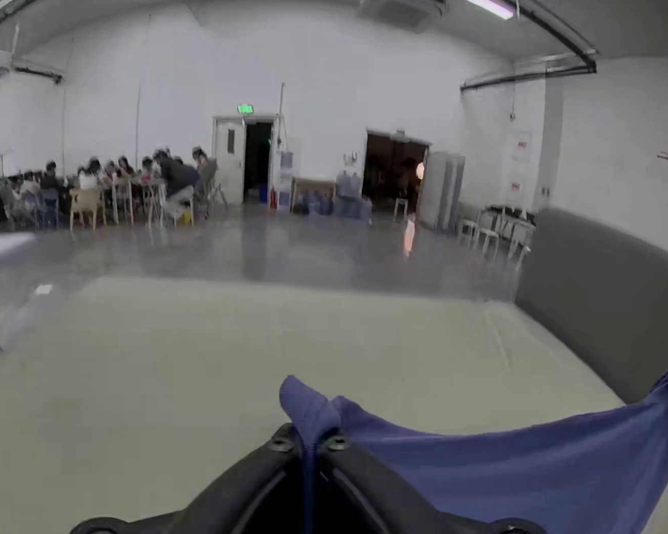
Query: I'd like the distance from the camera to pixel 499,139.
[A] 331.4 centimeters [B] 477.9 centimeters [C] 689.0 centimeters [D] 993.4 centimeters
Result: C
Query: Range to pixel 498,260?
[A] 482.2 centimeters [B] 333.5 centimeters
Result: A
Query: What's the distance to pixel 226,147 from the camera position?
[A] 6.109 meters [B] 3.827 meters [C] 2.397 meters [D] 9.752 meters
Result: A
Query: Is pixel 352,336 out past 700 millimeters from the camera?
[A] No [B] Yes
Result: B
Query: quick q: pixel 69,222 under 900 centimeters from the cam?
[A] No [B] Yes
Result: B
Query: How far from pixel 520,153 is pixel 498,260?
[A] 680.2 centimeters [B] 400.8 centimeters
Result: B
